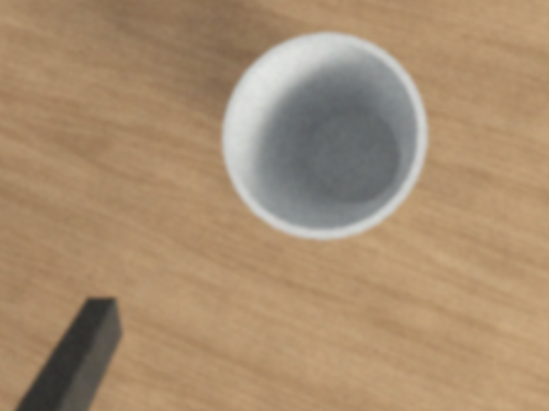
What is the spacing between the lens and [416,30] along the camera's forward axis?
0.338 metres

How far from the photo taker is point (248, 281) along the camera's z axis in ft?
1.178

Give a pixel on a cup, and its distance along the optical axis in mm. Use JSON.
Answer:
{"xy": [325, 134], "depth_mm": 346}

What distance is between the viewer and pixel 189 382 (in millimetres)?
366

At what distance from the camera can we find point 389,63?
239 millimetres
